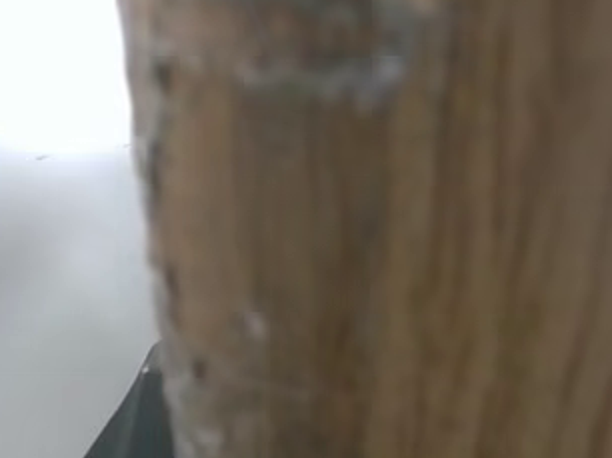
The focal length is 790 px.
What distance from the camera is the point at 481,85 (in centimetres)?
4.6

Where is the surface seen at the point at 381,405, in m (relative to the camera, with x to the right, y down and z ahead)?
(0.005, 0.011, 0.051)

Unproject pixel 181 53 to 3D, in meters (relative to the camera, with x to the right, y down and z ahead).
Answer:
(-0.007, -0.010, 0.047)

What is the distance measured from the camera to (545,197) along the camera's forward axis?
1.87 inches

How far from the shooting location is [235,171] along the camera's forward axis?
48 mm

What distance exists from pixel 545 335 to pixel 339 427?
0.047ft

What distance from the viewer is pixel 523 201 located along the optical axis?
0.048 m

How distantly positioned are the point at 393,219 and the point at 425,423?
1.4cm

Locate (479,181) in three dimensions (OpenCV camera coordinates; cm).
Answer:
(1.0, -0.3, 4.7)

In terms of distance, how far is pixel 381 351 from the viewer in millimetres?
50

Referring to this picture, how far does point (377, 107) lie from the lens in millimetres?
46

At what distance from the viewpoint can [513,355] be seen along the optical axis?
0.162 feet

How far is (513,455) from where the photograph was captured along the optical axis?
2.05 inches

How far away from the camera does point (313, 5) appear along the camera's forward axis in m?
0.045
